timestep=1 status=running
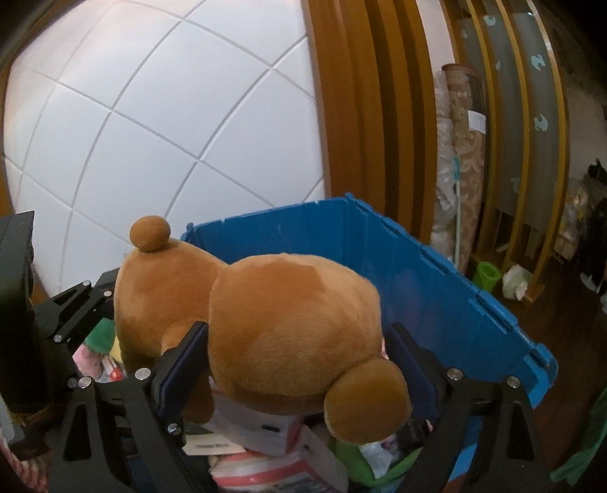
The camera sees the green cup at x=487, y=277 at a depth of 0.903m.
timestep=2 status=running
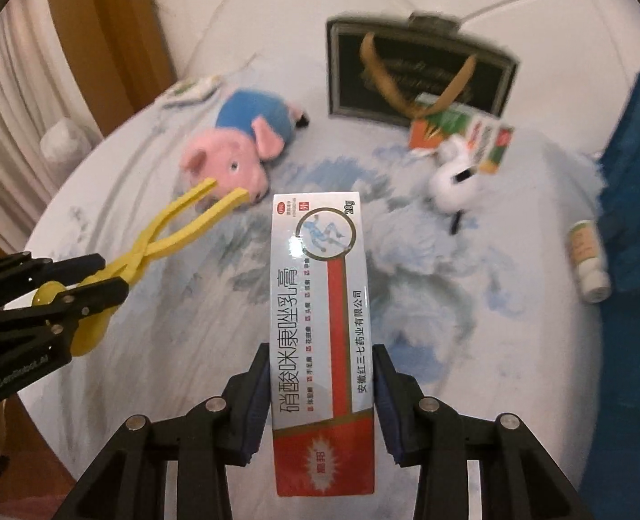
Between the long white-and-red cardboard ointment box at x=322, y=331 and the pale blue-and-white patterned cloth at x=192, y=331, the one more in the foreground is the long white-and-red cardboard ointment box.
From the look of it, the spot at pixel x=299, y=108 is 0.398m from the camera.
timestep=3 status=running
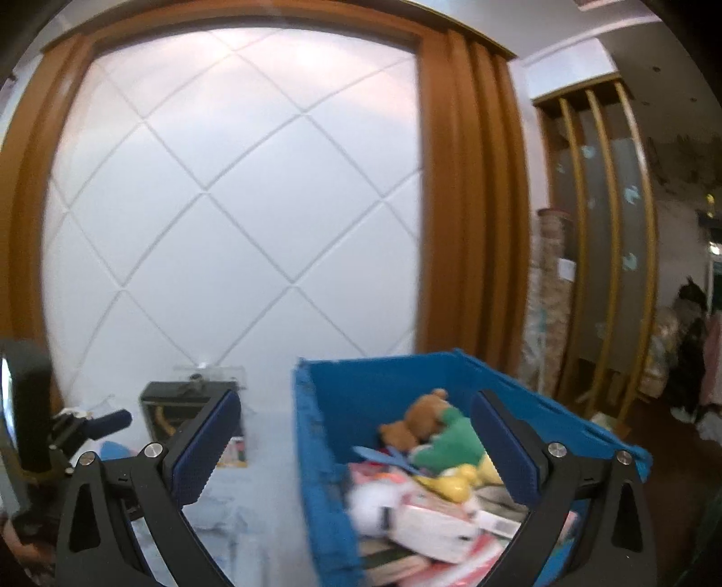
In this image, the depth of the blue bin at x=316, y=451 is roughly 0.289m.
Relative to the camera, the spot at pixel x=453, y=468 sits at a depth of 0.372m.
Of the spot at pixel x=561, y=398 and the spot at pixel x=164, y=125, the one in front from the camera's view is the spot at pixel x=164, y=125.
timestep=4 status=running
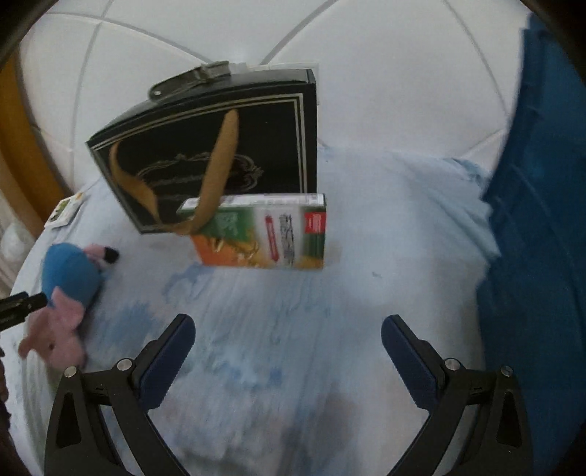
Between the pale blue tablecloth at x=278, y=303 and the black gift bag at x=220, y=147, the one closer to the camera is the black gift bag.
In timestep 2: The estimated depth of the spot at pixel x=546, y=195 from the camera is 0.315m.
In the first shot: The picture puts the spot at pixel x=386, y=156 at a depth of 0.734m.
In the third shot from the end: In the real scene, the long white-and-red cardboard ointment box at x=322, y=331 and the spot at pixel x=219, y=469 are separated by 0.065m, point to point.
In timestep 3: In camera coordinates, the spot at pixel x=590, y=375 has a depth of 1.134m.
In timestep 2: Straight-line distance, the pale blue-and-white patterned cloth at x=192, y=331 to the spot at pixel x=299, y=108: 0.358m.
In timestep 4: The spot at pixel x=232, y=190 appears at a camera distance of 0.232m.
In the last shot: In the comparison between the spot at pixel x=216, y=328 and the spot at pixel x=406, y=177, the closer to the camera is the spot at pixel x=216, y=328.
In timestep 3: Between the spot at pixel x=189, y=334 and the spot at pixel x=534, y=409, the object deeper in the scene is the spot at pixel x=189, y=334.
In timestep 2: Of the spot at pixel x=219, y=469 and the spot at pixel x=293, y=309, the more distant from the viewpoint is the spot at pixel x=293, y=309.
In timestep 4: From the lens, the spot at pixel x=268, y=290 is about 0.234m away.
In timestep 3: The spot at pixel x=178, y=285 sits 0.736m from the camera.
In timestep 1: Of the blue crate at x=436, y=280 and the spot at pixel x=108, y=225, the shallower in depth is the blue crate at x=436, y=280.
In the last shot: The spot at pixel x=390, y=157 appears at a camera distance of 0.381m.
